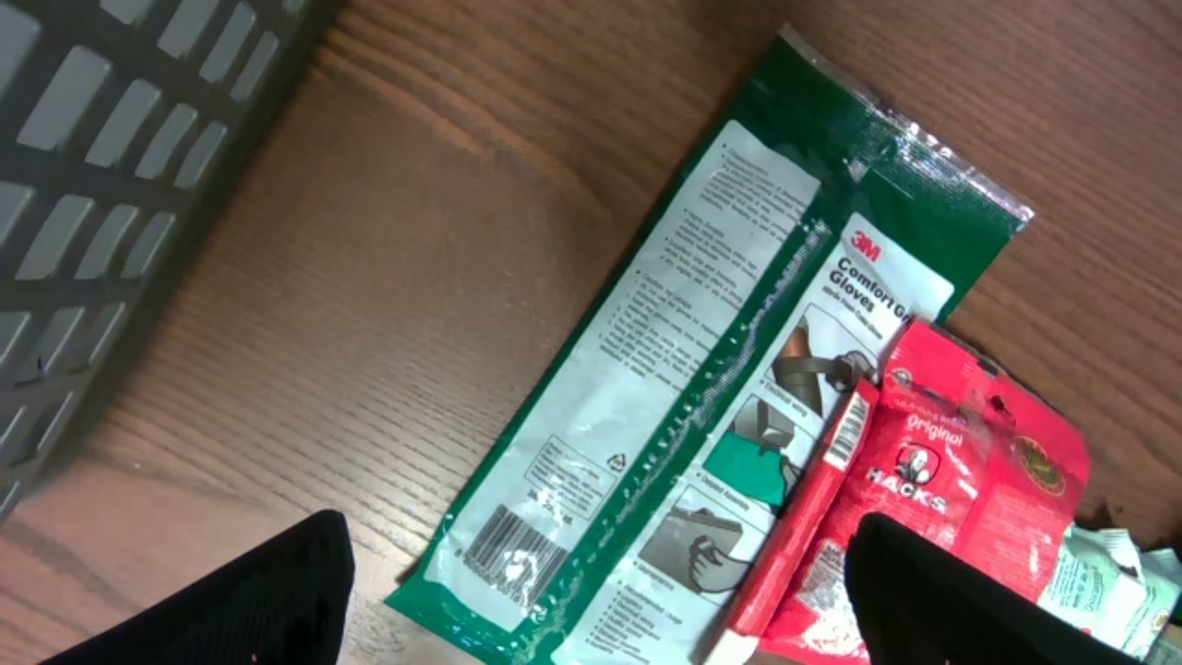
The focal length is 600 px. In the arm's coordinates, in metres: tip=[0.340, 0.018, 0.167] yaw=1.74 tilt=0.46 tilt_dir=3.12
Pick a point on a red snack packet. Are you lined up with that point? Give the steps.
Red snack packet: at (970, 464)
Going straight down, the gripper lands at: (555, 408)
Gap right in the picture ~ 0.172 m
Gap up in the picture ~ -0.020 m
Picture right, in the arm's axes = (cos(yaw), sin(yaw)) = (cos(1.74), sin(1.74)) = (-0.168, 0.986)
Picture up, in the arm's axes = (-sin(yaw), cos(yaw)) = (-0.986, -0.168)
Move = gap right * picture right + gap up * picture up = 0.172 * (-0.168, 0.986) + (-0.020) * (-0.986, -0.168) = (-0.009, 0.173) m
Target = tip + move = (0.340, 0.018) + (-0.009, 0.173) = (0.331, 0.191) m
Distance to move = sqrt((-0.009)**2 + 0.173**2) = 0.173 m
Lined up (within 0.02 m)? 0.173 >= 0.02, so no
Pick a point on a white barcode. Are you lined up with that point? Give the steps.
White barcode: at (514, 556)
Going straight down, the gripper lands at: (555, 408)
Gap right in the picture ~ -0.017 m
Gap up in the picture ~ -0.064 m
Picture right, in the arm's axes = (cos(yaw), sin(yaw)) = (cos(1.74), sin(1.74)) = (-0.168, 0.986)
Picture up, in the arm's axes = (-sin(yaw), cos(yaw)) = (-0.986, -0.168)
Move = gap right * picture right + gap up * picture up = -0.017 * (-0.168, 0.986) + (-0.064) * (-0.986, -0.168) = (0.066, -0.006) m
Target = tip + move = (0.340, 0.018) + (0.066, -0.006) = (0.406, 0.012) m
Distance to move = sqrt(0.066**2 + (-0.006)**2) = 0.066 m
Lined up (within 0.02 m)? 0.066 >= 0.02, so no
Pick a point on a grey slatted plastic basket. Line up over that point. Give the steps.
Grey slatted plastic basket: at (144, 82)
Going straight down, the gripper lands at: (555, 408)
Gap right in the picture ~ -0.114 m
Gap up in the picture ~ 0.099 m
Picture right, in the arm's axes = (cos(yaw), sin(yaw)) = (cos(1.74), sin(1.74)) = (-0.168, 0.986)
Picture up, in the arm's axes = (-sin(yaw), cos(yaw)) = (-0.986, -0.168)
Move = gap right * picture right + gap up * picture up = -0.114 * (-0.168, 0.986) + 0.099 * (-0.986, -0.168) = (-0.078, -0.129) m
Target = tip + move = (0.340, 0.018) + (-0.078, -0.129) = (0.262, -0.111) m
Distance to move = sqrt((-0.078)**2 + (-0.129)**2) = 0.151 m
Already lined up (within 0.02 m)? 0.151 >= 0.02, so no
